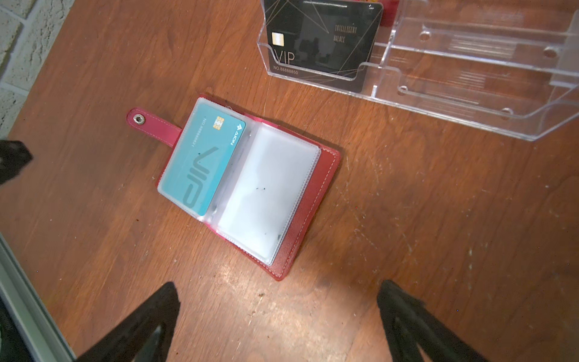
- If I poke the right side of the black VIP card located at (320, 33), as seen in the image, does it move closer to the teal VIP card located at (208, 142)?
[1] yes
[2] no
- [1]
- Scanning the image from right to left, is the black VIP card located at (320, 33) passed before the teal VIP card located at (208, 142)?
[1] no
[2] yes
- [2]
